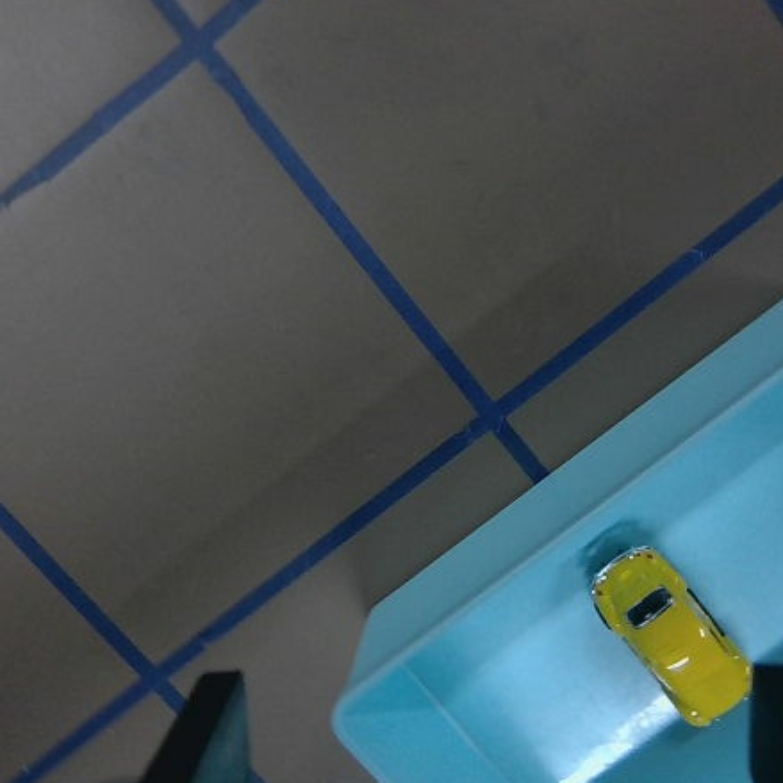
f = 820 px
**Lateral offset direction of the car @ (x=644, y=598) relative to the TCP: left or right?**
My answer: right.

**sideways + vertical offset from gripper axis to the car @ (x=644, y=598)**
Go 9.7 cm to the right and 7.5 cm down.

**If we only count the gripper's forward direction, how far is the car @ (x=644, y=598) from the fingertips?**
26.1 cm along the approach axis.

